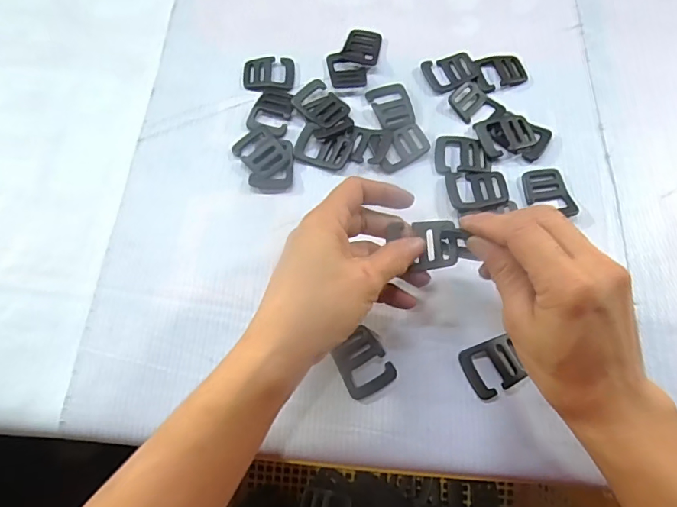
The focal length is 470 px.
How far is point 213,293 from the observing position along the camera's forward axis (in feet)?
1.080

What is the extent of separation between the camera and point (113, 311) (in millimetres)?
322

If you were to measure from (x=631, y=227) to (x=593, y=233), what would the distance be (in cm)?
2.7

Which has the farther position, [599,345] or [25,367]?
[25,367]

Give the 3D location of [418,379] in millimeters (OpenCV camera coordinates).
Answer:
(52, 83, 306)

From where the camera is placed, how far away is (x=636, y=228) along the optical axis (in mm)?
336

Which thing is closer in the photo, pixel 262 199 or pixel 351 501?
pixel 262 199

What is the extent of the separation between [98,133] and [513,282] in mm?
335

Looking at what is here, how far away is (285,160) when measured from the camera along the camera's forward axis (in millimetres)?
360

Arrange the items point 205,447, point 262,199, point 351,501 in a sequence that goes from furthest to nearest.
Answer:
point 351,501 → point 262,199 → point 205,447

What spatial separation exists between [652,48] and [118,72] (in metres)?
0.457

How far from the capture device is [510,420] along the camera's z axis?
0.969 ft

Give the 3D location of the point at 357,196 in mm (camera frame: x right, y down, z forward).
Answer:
(12, -34, 277)

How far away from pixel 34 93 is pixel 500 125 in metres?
0.385

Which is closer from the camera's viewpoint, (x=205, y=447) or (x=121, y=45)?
(x=205, y=447)

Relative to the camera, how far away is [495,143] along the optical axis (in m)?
0.361

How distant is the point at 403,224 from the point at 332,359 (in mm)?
99

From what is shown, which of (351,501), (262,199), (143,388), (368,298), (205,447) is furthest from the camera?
(351,501)

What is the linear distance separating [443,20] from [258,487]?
0.443m

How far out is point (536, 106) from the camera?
1.248 ft

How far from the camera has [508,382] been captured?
298 mm

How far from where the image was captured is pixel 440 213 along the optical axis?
34.7 centimetres

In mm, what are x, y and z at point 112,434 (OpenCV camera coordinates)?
(-143, 115, 297)
